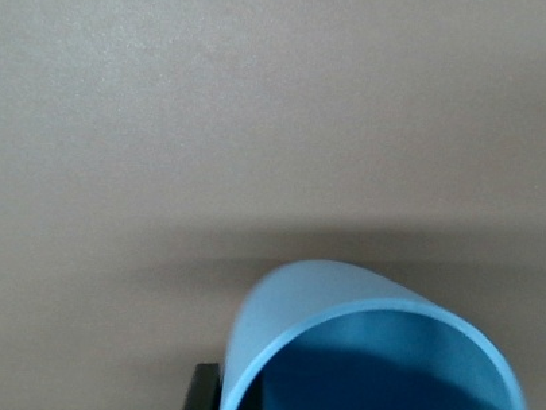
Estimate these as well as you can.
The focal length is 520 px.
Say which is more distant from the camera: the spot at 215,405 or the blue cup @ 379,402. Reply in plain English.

Between the blue cup @ 379,402 and the spot at 215,405, the one that lies farther from the camera is the blue cup @ 379,402.

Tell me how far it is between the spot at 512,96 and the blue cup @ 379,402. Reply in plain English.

The straight-line distance between the spot at 512,96 and the blue cup @ 379,402 is 14.1 cm.

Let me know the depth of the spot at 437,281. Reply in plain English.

The spot at 437,281 appears at a camera distance of 24.0 cm.

